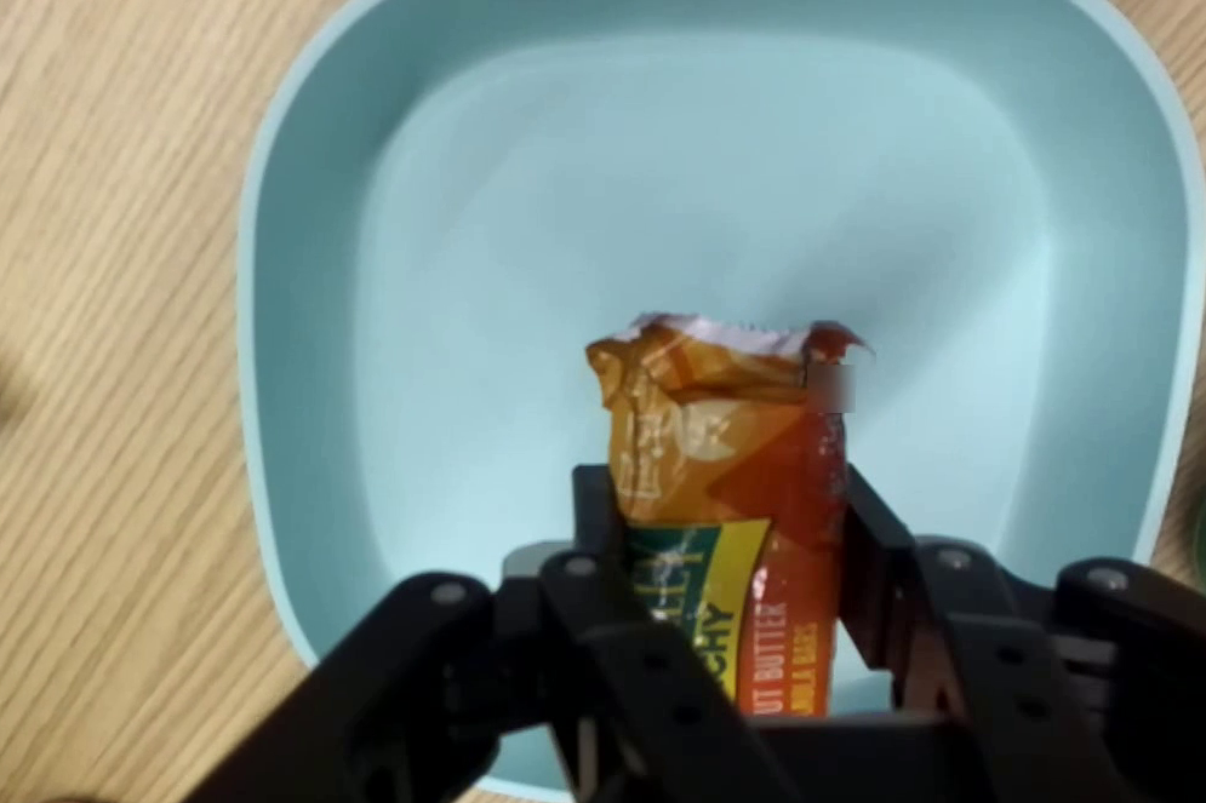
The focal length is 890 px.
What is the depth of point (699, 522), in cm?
14.9
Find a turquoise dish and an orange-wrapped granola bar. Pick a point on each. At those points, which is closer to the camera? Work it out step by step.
Turquoise dish: pixel (741, 170), depth ≈ 20.0 cm
Orange-wrapped granola bar: pixel (698, 425), depth ≈ 14.7 cm
Depths: 14.7 < 20.0
Answer: orange-wrapped granola bar
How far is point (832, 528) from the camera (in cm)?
15.1
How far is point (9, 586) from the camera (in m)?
0.244
